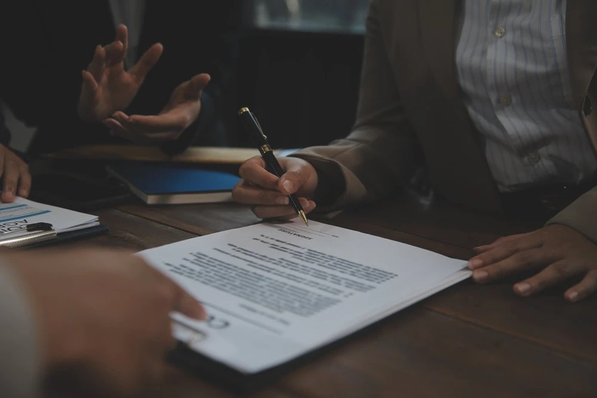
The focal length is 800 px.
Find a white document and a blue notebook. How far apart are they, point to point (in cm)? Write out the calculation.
White document: pixel (294, 287), depth: about 70.2 cm
Blue notebook: pixel (174, 184), depth: about 101.0 cm
Gap in the image plane: about 18.2 cm
Depth gap = 101.0 - 70.2 = 30.8 cm
Distance = sqrt(gap in the image plane^2 + depth gap^2) = sqrt(18.2^2 + 30.8^2) = 35.8 cm
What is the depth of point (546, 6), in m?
0.976
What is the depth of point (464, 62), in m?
1.028
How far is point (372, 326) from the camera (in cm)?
67.0
